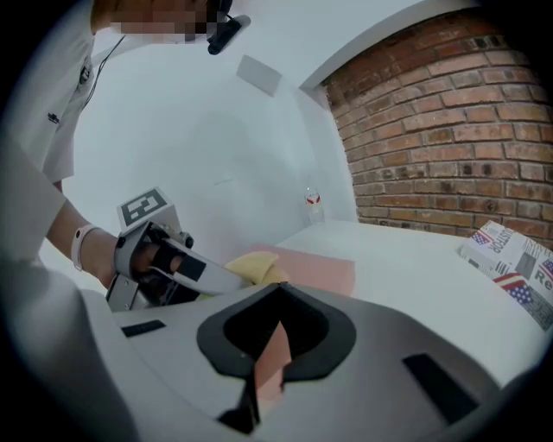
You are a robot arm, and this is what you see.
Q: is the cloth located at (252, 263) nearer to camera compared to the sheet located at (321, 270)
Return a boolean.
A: true
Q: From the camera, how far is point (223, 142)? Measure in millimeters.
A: 488 mm
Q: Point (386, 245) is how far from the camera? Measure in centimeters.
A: 28.9 cm
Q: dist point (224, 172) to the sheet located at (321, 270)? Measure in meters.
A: 0.509 m
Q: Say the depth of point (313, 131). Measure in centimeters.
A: 50.7 cm
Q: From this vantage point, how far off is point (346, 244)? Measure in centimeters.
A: 36.6 cm
